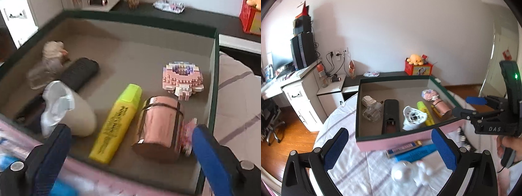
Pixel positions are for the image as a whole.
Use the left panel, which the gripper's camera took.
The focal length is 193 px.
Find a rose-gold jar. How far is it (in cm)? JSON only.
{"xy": [161, 129], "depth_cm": 16.5}
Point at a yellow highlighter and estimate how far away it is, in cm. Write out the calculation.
Pixel: (117, 123)
Endpoints: (106, 117), (128, 129)
Apparent size = √((128 - 106)² + (129 - 117)²) = 25 px
Actual size ≈ 2.8 cm
Distance = focal length · actual size / apparent size = 193 · 2.8 / 25 = 21.6 cm
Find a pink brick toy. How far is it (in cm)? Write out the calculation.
Pixel: (183, 77)
Endpoints: (161, 79), (203, 81)
Apparent size = √((203 - 161)² + (81 - 79)²) = 42 px
Actual size ≈ 5.3 cm
Distance = focal length · actual size / apparent size = 193 · 5.3 / 42 = 24.4 cm
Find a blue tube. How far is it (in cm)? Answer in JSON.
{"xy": [59, 190], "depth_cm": 15.5}
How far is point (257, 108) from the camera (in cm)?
21.8
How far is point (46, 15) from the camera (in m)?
1.016
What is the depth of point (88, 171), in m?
0.148
